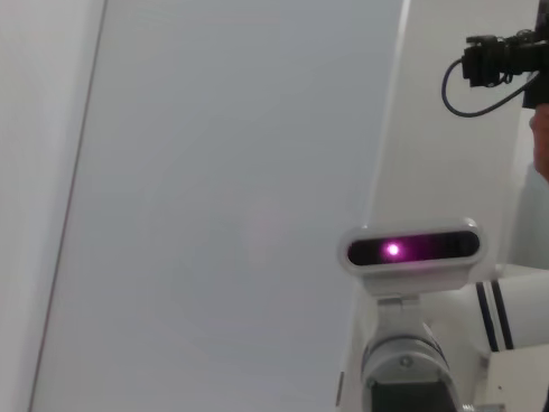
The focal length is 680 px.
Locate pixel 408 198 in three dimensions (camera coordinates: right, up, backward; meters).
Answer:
(0.323, 0.017, -1.648)

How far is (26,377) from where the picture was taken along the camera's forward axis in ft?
2.66

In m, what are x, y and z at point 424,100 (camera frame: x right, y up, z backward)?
(0.361, 0.256, -1.665)

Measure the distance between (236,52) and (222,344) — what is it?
359mm

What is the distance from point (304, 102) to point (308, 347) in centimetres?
29.6

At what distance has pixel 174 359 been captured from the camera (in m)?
0.81

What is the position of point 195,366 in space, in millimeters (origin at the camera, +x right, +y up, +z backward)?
(-95, -193, -812)

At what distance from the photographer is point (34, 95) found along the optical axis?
0.75 m

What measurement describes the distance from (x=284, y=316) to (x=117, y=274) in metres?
0.21

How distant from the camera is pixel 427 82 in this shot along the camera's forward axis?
167.0 cm

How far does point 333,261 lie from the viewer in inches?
31.95

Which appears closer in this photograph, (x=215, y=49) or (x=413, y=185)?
(x=215, y=49)

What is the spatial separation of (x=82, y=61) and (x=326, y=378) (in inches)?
19.08

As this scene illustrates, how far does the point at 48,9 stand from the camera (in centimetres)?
76.4

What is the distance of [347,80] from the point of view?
0.83m

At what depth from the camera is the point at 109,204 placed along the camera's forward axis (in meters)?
0.84

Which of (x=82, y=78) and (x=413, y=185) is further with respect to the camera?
(x=413, y=185)

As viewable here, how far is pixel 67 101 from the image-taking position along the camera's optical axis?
82.3 centimetres

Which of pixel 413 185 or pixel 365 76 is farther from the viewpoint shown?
pixel 413 185

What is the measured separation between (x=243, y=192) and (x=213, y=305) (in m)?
0.14

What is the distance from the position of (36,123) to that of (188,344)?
0.31 meters
